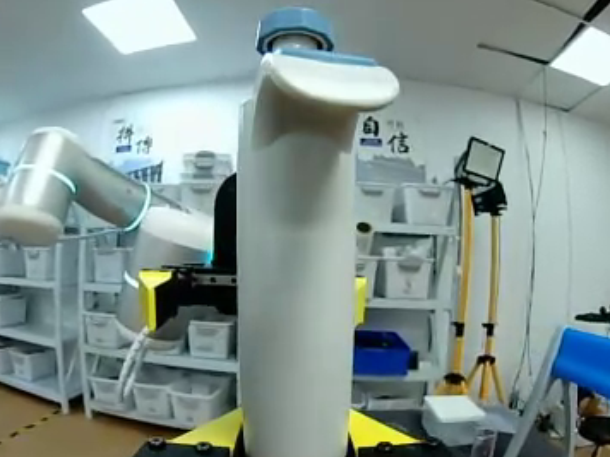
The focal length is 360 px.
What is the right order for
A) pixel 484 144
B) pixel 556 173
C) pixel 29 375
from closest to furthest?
pixel 484 144, pixel 29 375, pixel 556 173

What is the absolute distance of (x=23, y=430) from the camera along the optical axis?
1.511 metres

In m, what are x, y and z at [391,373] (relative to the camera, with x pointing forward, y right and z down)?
(1.807, 0.476, 0.777)

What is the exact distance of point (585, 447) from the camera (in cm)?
149.9

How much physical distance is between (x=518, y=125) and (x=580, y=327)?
5.433 ft

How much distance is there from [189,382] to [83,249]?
1.152 m

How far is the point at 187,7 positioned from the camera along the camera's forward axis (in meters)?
1.841

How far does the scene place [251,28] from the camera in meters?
2.119

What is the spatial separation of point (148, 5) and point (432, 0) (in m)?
1.637

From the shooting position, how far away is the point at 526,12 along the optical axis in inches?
61.46

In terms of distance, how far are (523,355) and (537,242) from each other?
0.889 meters

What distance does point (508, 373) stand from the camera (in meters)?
2.296

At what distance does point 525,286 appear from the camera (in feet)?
7.801

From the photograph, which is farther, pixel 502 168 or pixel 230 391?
pixel 502 168

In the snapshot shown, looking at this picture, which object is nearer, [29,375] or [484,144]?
[484,144]

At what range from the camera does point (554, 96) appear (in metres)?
2.407

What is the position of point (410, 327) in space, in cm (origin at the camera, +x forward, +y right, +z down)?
(241.3, 75.1, 68.6)

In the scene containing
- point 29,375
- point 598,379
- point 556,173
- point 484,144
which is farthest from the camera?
point 556,173

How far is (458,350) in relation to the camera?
173.9 cm

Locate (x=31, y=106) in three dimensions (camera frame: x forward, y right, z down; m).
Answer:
(2.735, -2.704, -1.353)

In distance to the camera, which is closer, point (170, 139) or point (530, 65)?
point (530, 65)

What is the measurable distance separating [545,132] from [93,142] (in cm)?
389.4

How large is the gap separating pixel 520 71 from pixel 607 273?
185.2 centimetres
